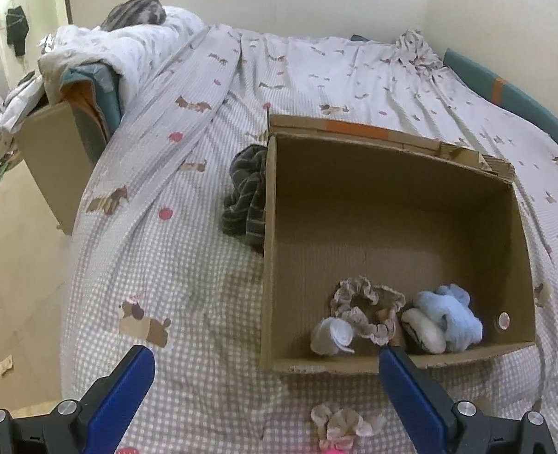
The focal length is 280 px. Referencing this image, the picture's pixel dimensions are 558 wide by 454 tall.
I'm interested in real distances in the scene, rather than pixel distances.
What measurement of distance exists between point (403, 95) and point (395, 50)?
2.342 feet

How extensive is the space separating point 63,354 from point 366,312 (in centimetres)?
36.4

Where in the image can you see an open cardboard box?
[518, 247]

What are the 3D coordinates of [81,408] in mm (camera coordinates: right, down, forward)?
(-58, 51, 55)

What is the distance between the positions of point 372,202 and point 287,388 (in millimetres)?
228

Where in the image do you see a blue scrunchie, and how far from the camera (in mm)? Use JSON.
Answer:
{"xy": [449, 316], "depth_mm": 220}

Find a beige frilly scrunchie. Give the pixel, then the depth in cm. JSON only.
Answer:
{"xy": [366, 309], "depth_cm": 27.4}

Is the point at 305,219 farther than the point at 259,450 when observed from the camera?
Yes

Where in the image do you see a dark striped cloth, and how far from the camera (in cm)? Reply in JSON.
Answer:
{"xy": [247, 196], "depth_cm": 33.5}

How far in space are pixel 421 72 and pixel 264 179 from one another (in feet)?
4.346

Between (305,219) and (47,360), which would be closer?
(305,219)

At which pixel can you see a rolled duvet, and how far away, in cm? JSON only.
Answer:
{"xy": [109, 57], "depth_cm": 36.9}

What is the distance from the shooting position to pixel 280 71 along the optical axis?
82.8 cm

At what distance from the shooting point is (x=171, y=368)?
22.3 centimetres

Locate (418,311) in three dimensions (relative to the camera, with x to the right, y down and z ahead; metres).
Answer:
(0.144, 0.081, 0.257)

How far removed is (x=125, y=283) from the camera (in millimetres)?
285

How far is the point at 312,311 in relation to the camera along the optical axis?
10.90 inches

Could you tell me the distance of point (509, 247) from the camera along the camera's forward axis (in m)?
0.250

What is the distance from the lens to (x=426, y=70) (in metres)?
1.178

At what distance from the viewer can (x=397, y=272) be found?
301 millimetres

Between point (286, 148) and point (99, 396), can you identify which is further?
point (286, 148)

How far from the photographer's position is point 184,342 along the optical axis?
24.3cm
